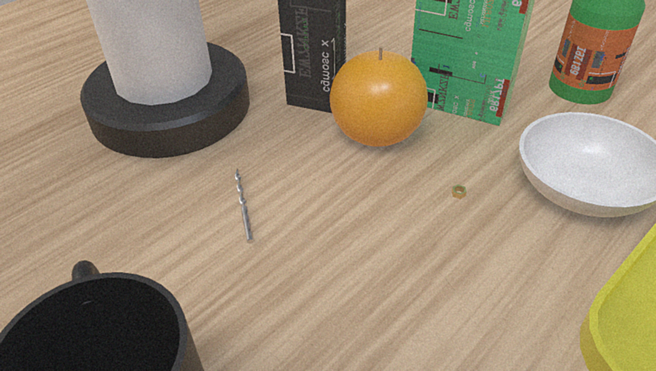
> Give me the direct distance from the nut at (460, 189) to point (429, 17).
13.9 cm.
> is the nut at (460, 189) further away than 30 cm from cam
Yes.
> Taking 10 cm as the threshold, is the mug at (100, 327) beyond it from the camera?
Yes.
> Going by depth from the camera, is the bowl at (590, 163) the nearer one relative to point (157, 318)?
No.
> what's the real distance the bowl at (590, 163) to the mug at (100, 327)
36.2 cm.
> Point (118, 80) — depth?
44.4 cm.
